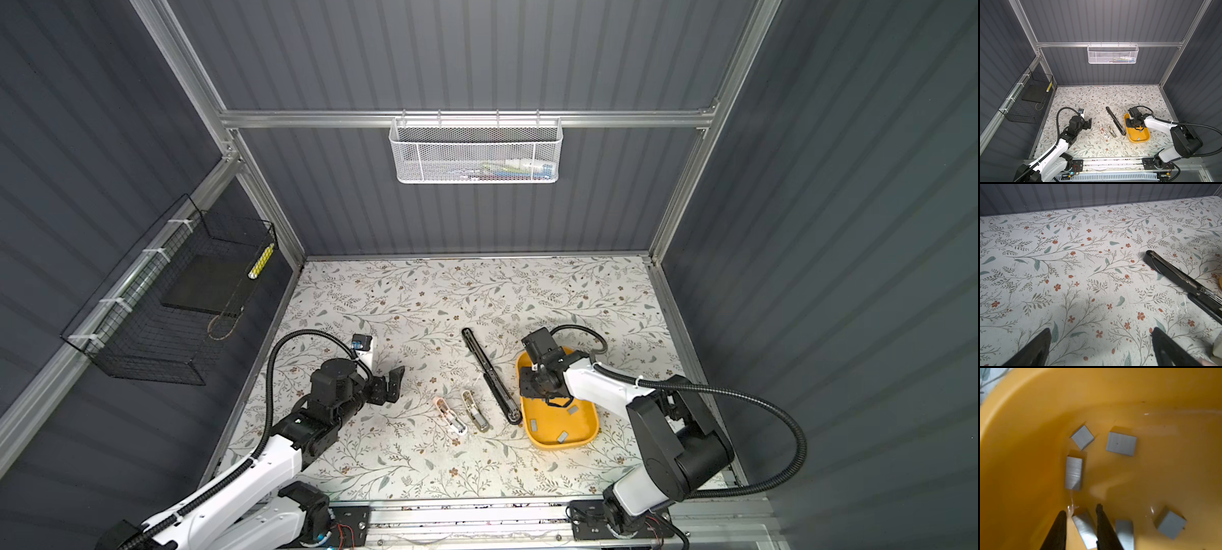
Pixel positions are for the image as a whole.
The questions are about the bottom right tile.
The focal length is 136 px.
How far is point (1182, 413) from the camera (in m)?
0.085
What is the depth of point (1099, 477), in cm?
10.1
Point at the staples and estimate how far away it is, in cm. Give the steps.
Position in the image: (1085, 530)
Edge pixels: (1079, 514), (1092, 548)
Size in pixels = √((1092 − 1079)² + (548 − 514)²) = 36 px
True size ≈ 2.7 cm
Depth = focal length × true size / size in pixels = 136 × 2.7 / 36 = 10.2 cm
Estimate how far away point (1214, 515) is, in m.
0.089
